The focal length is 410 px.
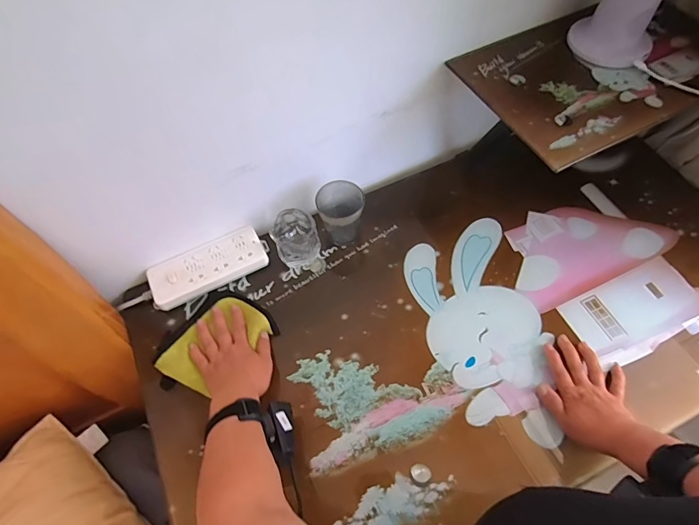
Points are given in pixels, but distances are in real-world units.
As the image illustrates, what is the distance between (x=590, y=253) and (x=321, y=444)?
0.54 metres

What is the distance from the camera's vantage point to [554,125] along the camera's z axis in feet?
1.83

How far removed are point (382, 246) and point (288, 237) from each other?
6.54 inches

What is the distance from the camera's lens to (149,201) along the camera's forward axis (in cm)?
72.3

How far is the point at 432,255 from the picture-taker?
0.70 metres

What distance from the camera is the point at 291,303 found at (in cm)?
67.2

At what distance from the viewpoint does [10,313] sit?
534 millimetres

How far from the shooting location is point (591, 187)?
75.1 centimetres

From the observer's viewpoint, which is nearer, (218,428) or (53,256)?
(218,428)

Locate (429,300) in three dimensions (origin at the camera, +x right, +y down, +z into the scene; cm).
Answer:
(12.9, 6.1, 66.5)

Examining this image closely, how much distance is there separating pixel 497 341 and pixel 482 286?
0.09 metres

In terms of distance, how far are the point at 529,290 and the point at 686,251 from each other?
11.65 inches

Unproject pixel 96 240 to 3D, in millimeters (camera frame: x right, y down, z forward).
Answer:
(-427, -36, 694)

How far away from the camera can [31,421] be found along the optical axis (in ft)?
2.24

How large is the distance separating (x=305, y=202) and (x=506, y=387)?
45.3cm

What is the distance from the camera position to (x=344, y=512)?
52.4cm

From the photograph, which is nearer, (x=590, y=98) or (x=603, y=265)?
(x=590, y=98)

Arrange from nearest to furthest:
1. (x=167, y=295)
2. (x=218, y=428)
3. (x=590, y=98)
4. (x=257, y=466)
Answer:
(x=257, y=466)
(x=218, y=428)
(x=590, y=98)
(x=167, y=295)

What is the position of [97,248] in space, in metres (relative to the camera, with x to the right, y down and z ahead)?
(-0.426, -0.023, 0.694)

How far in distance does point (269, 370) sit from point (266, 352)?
0.03 m

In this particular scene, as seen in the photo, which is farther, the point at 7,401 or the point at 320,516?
the point at 7,401

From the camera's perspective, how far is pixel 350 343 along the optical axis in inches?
24.84

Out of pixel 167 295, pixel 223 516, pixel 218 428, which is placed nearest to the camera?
pixel 223 516
